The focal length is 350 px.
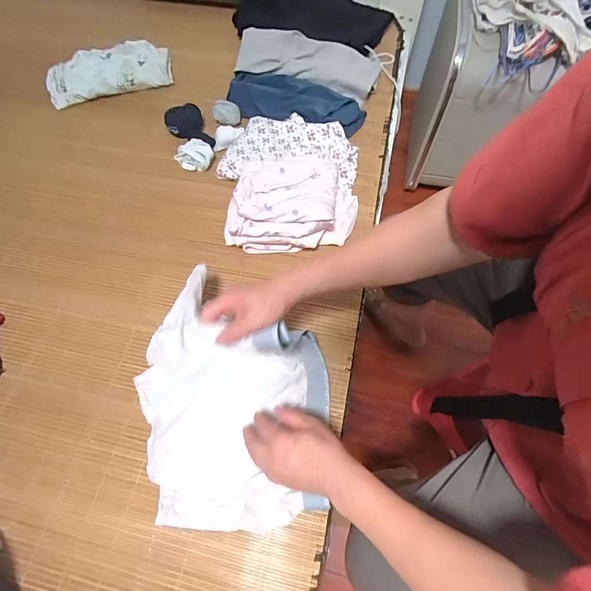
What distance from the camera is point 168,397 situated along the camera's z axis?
0.524 m

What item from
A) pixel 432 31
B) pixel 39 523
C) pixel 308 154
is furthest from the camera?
pixel 432 31

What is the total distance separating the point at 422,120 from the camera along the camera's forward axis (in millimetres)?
1320

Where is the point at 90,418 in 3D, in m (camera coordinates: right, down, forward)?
(-0.313, 0.188, 0.535)

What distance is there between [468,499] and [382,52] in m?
0.985

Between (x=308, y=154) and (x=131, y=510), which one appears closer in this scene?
(x=131, y=510)

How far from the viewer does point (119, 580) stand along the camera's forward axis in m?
0.444

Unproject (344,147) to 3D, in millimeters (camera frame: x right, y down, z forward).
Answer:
(101, -305, 722)

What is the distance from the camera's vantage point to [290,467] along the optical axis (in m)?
0.394

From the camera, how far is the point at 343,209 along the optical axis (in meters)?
0.670

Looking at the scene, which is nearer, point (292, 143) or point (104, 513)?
point (104, 513)

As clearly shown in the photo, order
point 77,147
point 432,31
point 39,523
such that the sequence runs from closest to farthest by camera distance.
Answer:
point 39,523
point 77,147
point 432,31

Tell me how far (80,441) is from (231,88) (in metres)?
0.762

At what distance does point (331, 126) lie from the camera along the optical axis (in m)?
0.732

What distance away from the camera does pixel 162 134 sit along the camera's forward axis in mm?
802

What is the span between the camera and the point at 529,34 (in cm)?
80.4

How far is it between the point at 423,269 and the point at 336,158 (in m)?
0.411

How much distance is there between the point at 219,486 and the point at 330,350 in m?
0.249

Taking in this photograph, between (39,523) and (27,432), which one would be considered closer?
(39,523)

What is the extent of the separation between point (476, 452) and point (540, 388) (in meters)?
0.151

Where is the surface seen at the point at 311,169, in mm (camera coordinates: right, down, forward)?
(31, -235, 655)

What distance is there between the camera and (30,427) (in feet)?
1.743

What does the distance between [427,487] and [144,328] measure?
1.589 ft
